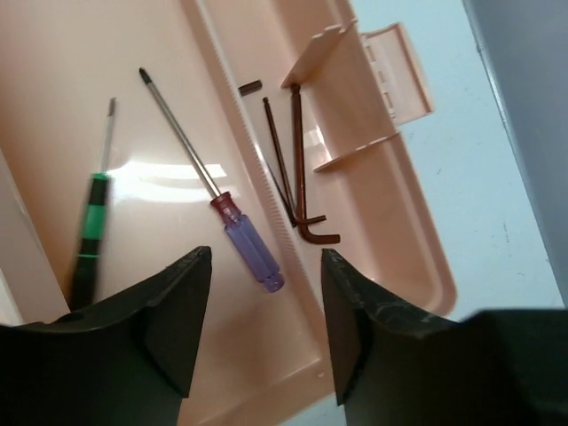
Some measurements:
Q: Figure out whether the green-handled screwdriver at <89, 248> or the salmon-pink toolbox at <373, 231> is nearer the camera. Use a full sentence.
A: Comparing how far the salmon-pink toolbox at <373, 231> and the green-handled screwdriver at <89, 248> are from the camera, the nearer is the green-handled screwdriver.
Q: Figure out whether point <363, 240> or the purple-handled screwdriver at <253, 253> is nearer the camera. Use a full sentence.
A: Comparing how far the purple-handled screwdriver at <253, 253> and point <363, 240> are from the camera, the nearer is the purple-handled screwdriver at <253, 253>.
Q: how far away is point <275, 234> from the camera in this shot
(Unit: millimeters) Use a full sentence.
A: Looking through the camera, point <275, 234> is about 232 millimeters away.
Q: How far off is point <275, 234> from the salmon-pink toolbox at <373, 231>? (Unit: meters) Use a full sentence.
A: The estimated distance from point <275, 234> to the salmon-pink toolbox at <373, 231> is 0.183 meters.
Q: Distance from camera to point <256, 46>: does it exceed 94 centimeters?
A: No.
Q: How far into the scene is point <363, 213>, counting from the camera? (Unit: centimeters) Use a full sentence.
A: Point <363, 213> lies at roughly 38.5 centimeters from the camera.
